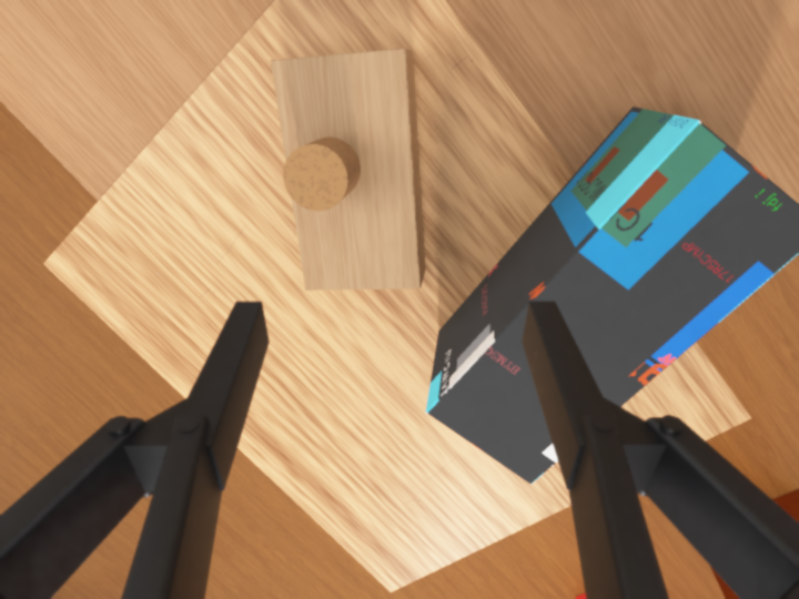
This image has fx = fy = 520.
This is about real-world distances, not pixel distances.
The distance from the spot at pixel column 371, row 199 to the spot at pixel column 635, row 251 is 14.4 cm.
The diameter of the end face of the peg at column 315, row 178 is 3.4 cm.
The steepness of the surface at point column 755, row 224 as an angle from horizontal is 0°.
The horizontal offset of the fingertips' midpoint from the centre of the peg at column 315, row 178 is 6.3 cm.
